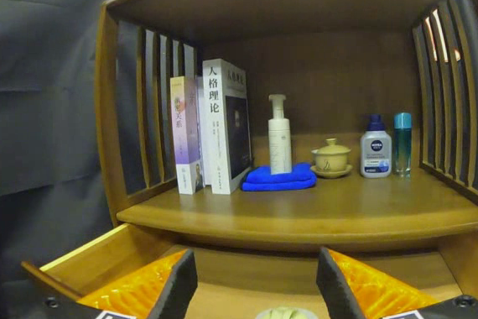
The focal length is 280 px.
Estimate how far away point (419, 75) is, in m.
0.530
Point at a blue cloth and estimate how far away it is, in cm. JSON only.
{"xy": [295, 180], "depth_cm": 49.2}
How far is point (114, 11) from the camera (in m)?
0.367
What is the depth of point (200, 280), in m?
0.359
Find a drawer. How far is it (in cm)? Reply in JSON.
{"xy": [251, 281], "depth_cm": 35.7}
